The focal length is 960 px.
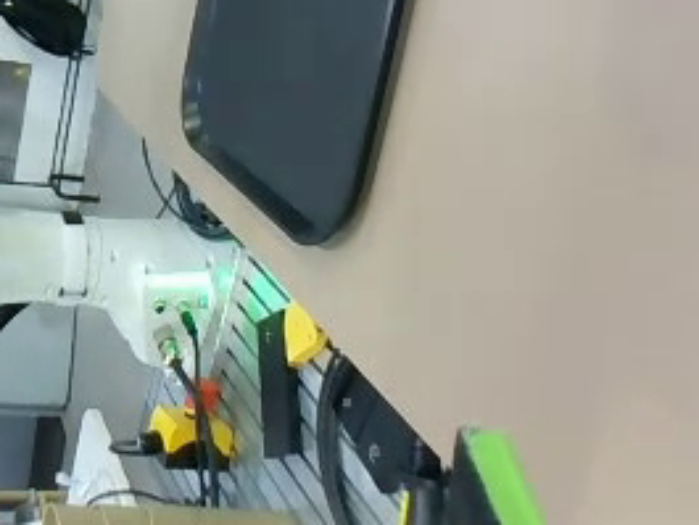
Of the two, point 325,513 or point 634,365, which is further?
point 325,513

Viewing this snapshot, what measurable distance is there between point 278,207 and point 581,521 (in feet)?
1.128

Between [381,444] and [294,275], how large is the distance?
20.7cm

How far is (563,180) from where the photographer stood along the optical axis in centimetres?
43.6

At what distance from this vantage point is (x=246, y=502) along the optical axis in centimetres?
105.0

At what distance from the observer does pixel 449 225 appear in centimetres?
51.4

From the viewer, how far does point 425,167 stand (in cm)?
53.5

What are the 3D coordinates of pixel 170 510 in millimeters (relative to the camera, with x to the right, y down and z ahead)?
(-166, 239, 887)

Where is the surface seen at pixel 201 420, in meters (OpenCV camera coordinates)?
(-0.163, 0.180, 1.063)

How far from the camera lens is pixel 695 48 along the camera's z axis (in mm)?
367

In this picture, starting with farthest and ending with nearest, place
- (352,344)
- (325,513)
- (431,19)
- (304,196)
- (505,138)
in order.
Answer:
(325,513) → (304,196) → (352,344) → (431,19) → (505,138)

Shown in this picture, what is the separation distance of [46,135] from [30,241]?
3.577m

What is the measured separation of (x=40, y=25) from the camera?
3912 mm

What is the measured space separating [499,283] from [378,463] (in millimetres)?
368

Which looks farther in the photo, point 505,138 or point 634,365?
point 505,138

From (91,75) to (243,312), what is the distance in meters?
3.590

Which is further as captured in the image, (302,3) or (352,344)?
(302,3)

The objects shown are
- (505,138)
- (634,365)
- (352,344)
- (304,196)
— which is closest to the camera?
(634,365)

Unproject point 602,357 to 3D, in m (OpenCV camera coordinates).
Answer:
(0.111, 0.042, 0.408)

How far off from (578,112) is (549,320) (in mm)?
95

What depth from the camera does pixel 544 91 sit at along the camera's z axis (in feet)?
1.474

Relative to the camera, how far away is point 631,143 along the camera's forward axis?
398 millimetres

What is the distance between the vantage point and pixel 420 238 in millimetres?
535
